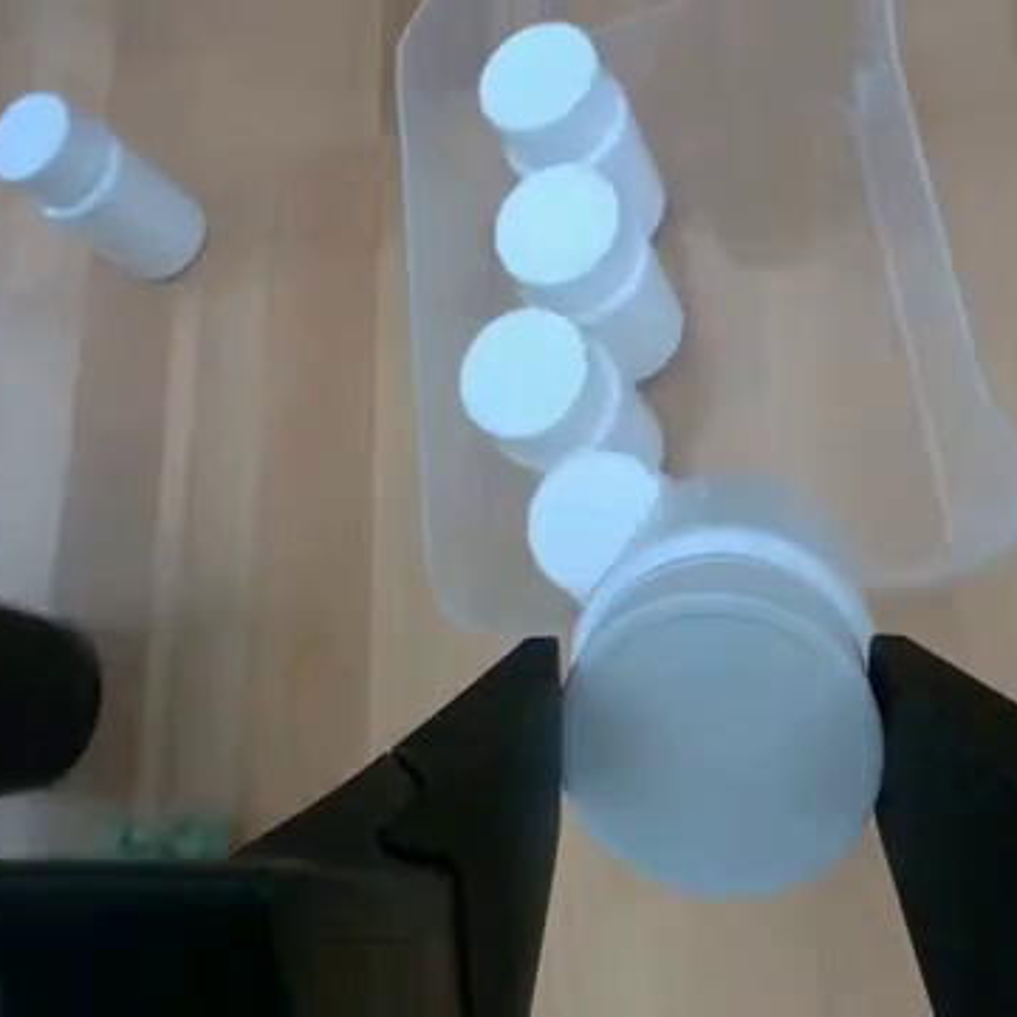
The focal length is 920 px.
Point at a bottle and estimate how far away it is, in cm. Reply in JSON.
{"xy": [60, 156], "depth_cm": 32.3}
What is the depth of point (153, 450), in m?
0.36
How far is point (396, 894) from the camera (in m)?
0.05
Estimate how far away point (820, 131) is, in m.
0.32
